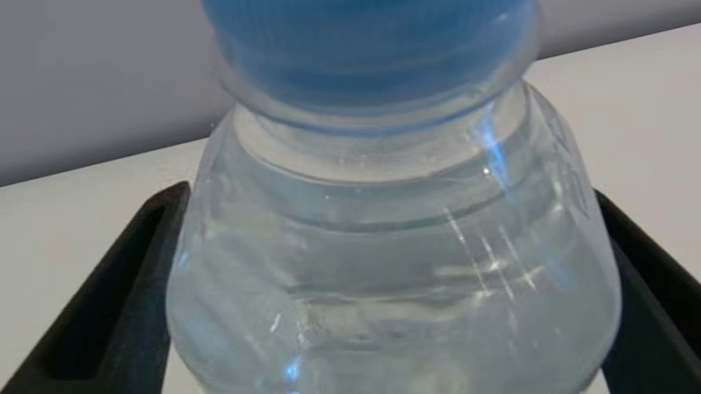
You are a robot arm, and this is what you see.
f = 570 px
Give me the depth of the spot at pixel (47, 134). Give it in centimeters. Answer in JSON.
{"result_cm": 27.6}
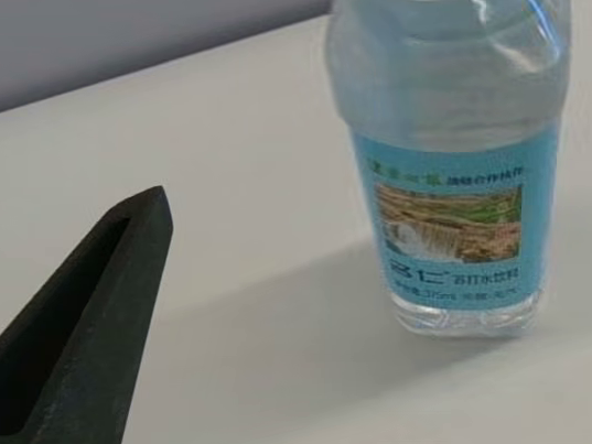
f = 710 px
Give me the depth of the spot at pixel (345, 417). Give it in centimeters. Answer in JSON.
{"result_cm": 24.9}
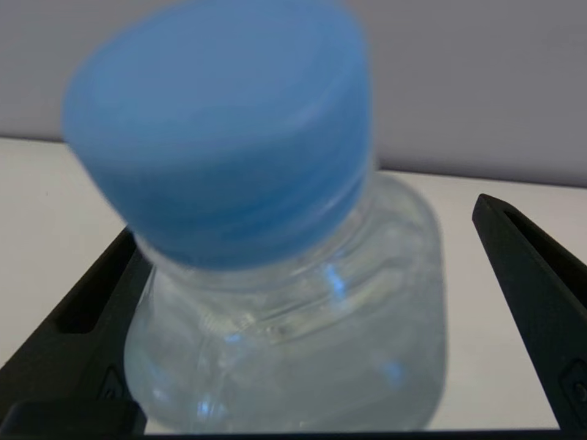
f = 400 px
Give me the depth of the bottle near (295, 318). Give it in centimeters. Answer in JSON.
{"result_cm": 19.7}
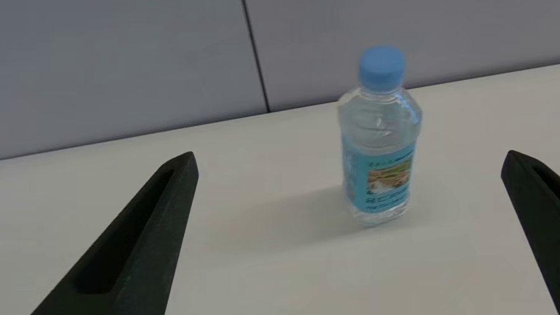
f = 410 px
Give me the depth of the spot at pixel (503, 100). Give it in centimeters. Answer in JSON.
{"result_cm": 48.2}
